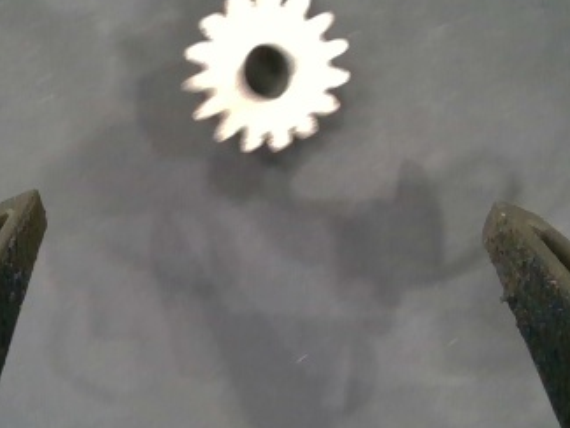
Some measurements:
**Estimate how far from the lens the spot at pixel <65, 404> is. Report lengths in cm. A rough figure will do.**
20 centimetres

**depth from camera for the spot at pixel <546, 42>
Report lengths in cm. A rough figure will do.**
19 centimetres

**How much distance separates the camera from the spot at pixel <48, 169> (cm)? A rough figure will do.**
18 centimetres

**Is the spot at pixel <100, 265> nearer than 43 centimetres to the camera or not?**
Yes

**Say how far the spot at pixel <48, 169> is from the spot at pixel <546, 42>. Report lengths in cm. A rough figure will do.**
16 centimetres

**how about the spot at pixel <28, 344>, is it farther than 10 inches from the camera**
No

